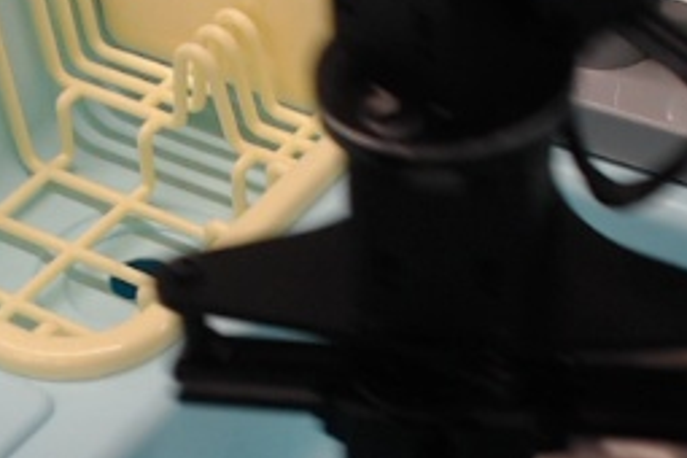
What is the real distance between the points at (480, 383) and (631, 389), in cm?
2.6
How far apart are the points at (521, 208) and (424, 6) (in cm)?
3.7
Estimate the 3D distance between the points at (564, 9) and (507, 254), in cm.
4.6
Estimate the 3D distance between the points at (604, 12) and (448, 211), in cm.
4.0
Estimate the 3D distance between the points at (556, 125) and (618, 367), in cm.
6.3
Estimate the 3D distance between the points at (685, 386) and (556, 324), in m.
0.029
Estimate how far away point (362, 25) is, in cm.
23.3
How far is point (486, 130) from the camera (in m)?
0.230
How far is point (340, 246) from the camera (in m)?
0.283
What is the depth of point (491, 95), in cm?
22.9
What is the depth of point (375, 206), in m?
0.249
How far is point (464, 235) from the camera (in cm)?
25.0
